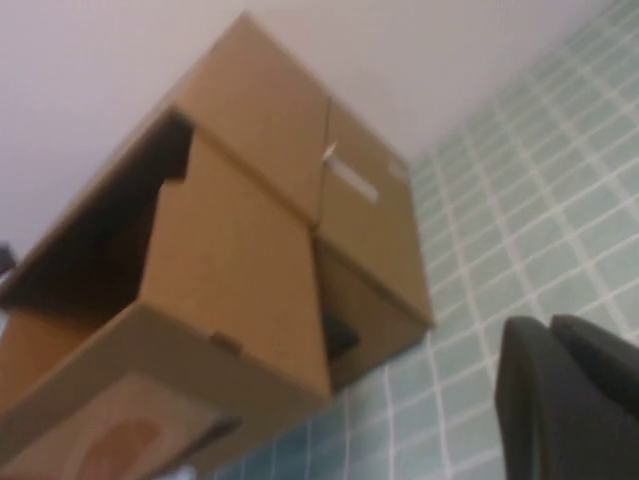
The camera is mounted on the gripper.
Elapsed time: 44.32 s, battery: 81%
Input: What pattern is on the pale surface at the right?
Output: It has a grid of lighter lines, like tiles.
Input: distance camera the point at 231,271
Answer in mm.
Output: 336 millimeters
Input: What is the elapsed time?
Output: The elapsed time is 44.32 s.
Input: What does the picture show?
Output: A blurry, tilted view of brown cardboard boxes beside a pale surface with a grid of lines, with a dark object at the lower right edge.
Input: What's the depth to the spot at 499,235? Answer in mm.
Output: 515 millimeters
